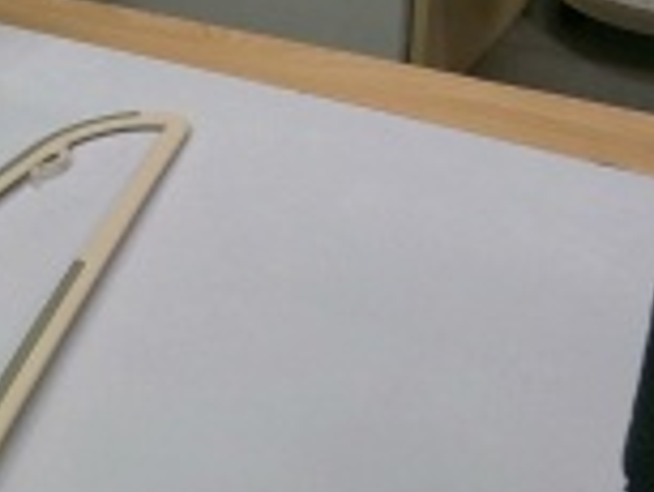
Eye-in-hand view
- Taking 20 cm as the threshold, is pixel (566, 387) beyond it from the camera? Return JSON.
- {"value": true}
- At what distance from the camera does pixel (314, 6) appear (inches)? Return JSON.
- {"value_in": 63.6}
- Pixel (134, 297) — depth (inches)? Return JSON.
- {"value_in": 14.1}
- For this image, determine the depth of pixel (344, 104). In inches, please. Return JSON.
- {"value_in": 19.2}
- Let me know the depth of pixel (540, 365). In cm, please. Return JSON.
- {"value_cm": 33.6}
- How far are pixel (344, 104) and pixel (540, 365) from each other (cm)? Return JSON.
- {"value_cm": 19.9}
